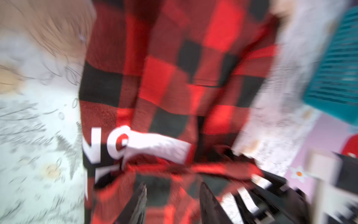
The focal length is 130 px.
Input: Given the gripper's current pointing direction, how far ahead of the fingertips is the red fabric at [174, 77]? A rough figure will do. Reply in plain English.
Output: The fingertips would draw level with the red fabric at [174, 77] after a forward move of 6 cm.
